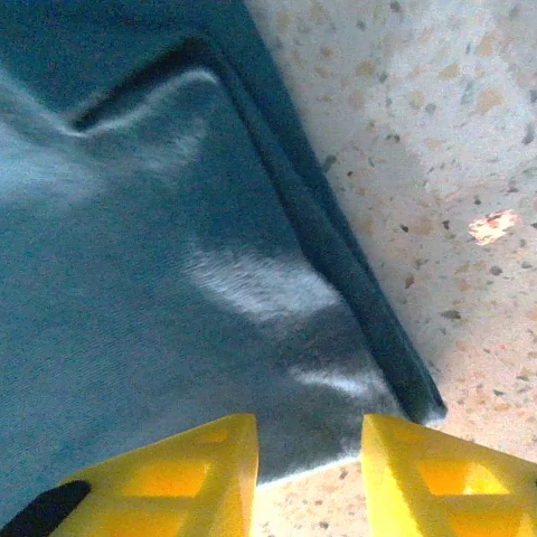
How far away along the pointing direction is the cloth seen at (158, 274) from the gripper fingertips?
15 mm
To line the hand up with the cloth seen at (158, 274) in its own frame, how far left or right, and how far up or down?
Left by 32 mm / up by 31 mm
